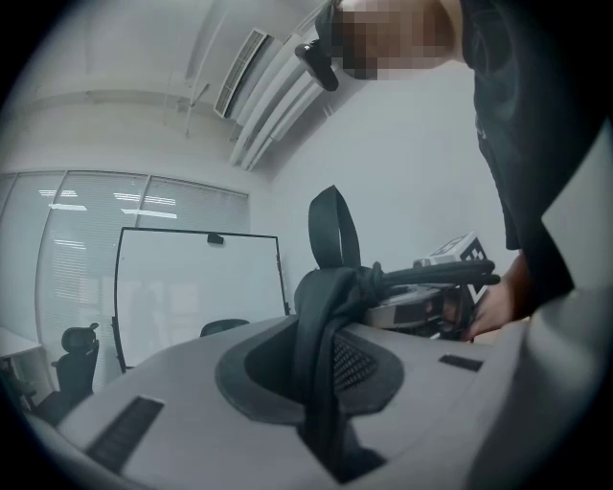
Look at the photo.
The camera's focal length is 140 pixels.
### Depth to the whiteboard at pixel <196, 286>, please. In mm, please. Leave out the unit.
801

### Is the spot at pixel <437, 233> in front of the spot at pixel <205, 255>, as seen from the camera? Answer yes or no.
yes

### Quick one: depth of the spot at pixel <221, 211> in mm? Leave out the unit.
1359

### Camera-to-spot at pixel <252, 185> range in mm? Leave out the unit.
1638

